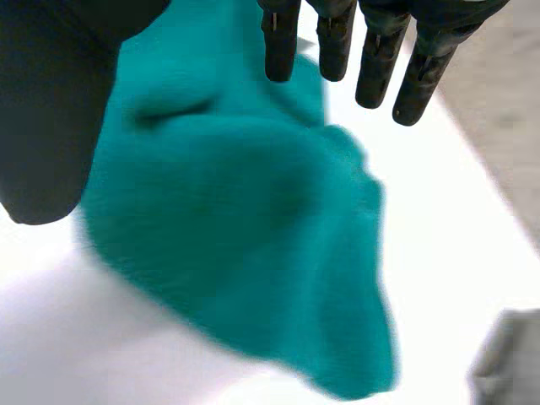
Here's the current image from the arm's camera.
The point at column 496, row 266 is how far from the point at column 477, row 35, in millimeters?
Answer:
404
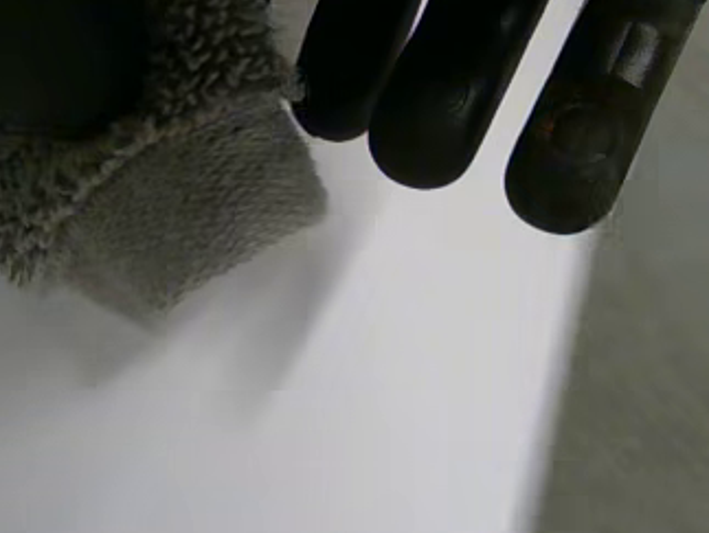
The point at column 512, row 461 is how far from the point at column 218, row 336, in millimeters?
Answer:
110
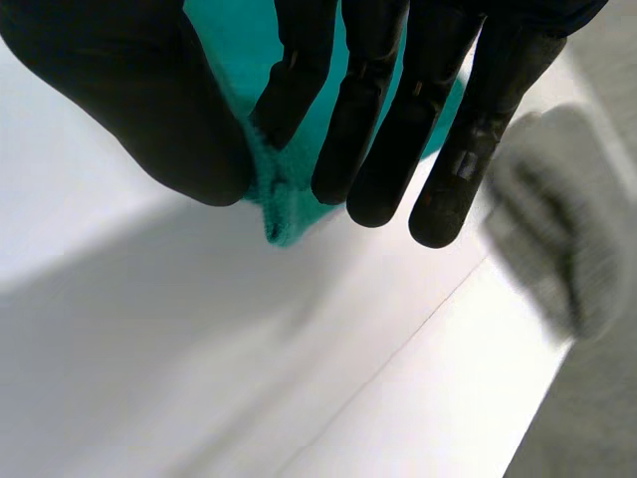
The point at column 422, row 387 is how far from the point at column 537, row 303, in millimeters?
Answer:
162
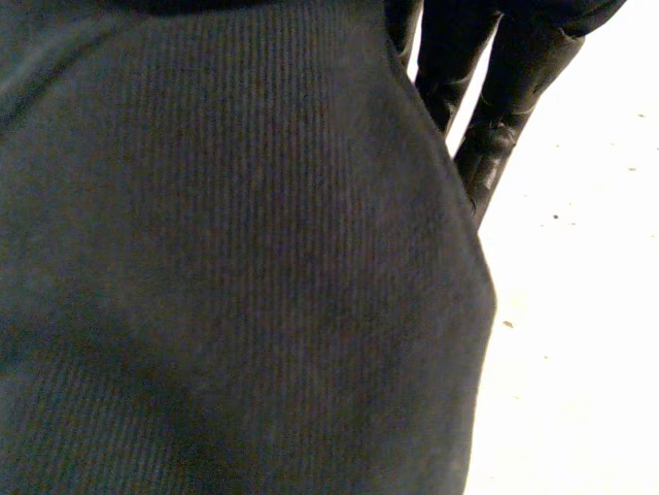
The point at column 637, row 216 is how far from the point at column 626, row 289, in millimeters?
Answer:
89
